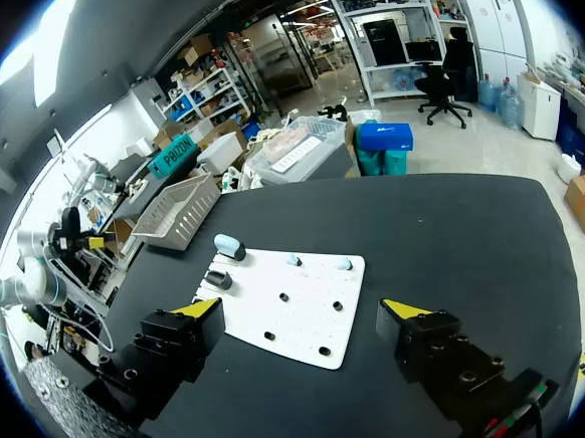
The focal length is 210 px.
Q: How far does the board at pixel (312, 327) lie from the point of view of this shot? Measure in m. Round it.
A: Somewhere near 0.24m.
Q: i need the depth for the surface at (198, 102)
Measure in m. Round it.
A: Its depth is about 3.43m.
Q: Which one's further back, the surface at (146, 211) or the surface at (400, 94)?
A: the surface at (400, 94)
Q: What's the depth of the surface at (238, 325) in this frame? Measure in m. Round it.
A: Roughly 0.29m.
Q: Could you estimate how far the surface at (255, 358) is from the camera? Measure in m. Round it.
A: The camera is 0.25m from the surface at (255, 358).
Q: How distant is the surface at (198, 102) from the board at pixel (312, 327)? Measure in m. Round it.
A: 4.43m or so.
